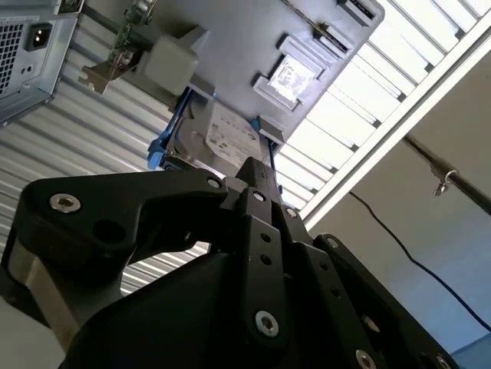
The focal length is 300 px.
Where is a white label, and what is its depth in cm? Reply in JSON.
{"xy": [232, 138], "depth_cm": 28.9}
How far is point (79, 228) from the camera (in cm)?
6.5
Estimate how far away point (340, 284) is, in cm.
8.6
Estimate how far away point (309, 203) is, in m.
0.43
